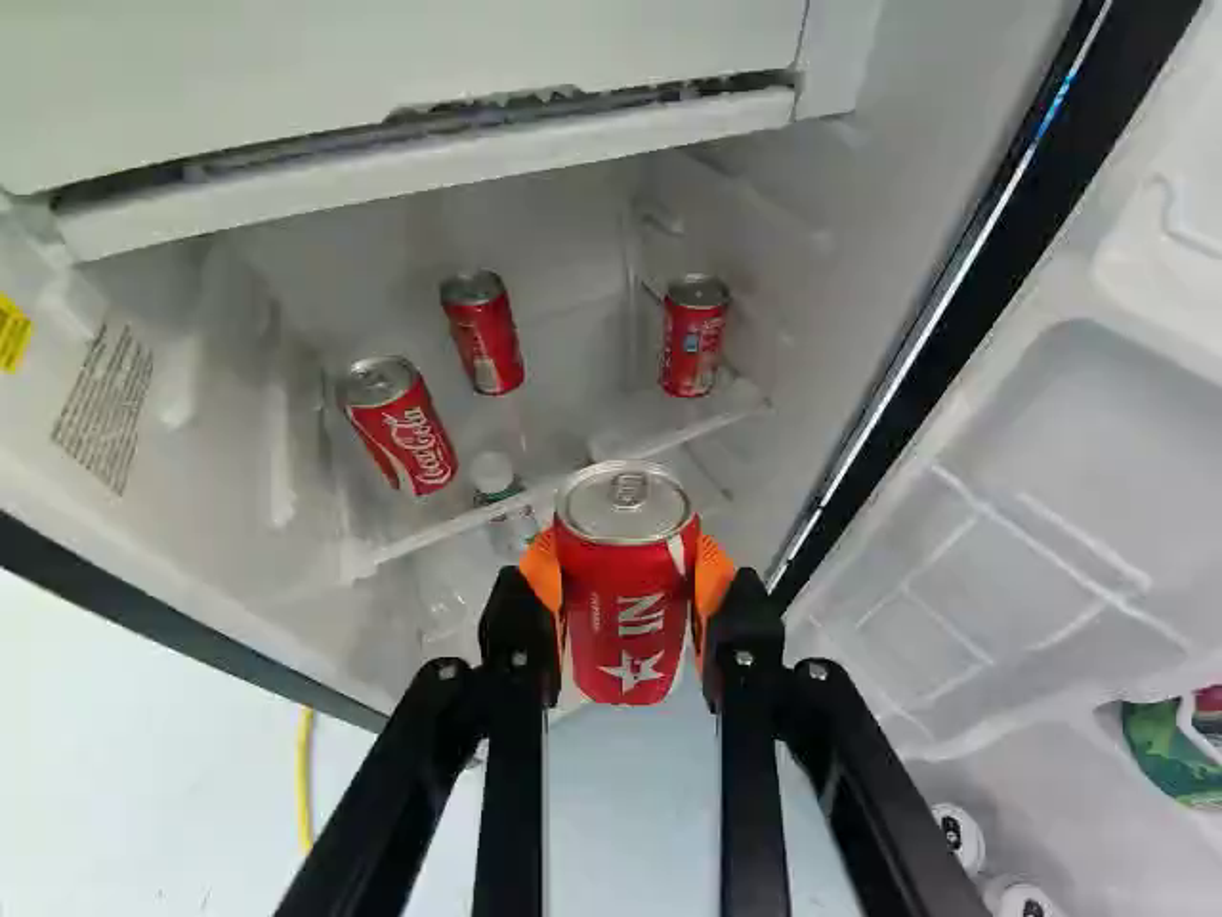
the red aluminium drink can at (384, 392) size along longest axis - 107mm
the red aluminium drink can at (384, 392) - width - 51mm
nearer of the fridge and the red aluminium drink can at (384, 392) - The fridge
